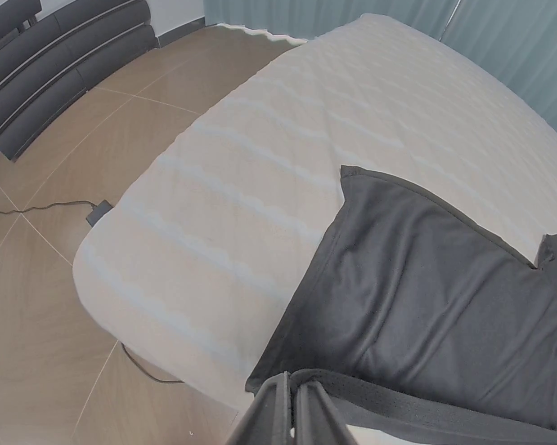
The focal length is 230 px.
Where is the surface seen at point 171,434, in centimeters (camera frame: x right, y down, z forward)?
(-29.9, 55.1, 43.3)

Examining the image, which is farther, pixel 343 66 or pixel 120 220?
pixel 343 66

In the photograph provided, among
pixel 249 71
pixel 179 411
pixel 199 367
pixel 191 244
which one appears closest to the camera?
pixel 199 367

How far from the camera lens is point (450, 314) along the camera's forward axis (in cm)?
22.0

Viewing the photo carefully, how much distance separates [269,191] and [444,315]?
0.257m

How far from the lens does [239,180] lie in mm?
286

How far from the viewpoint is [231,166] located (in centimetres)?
29.4

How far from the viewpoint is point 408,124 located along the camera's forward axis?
15.45 inches

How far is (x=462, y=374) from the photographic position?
0.187 meters

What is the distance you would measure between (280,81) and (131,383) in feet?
2.653

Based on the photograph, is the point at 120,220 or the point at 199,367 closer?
the point at 199,367

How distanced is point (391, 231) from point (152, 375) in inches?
26.53

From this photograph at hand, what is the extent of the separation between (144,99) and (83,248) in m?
1.163

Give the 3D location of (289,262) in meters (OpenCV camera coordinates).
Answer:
(0.011, 0.042, 0.243)

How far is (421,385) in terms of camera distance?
18.5 centimetres

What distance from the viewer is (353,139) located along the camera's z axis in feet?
1.148

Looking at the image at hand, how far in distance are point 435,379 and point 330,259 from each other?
18.5cm

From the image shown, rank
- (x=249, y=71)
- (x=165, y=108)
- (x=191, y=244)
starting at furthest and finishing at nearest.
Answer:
(x=249, y=71), (x=165, y=108), (x=191, y=244)

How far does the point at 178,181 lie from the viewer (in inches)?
10.74

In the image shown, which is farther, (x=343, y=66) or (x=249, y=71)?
(x=249, y=71)

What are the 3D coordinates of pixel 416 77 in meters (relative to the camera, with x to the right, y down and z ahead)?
(0.354, -0.396, 0.517)

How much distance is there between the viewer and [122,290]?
8.30 inches

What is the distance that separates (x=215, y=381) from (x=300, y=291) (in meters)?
0.124
